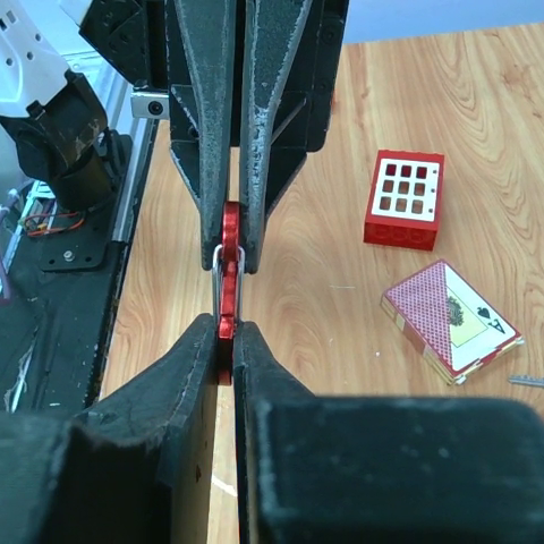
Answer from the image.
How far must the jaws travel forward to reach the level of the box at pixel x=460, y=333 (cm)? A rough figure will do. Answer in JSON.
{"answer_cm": 12}
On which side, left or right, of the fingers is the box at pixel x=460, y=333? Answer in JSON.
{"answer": "right"}
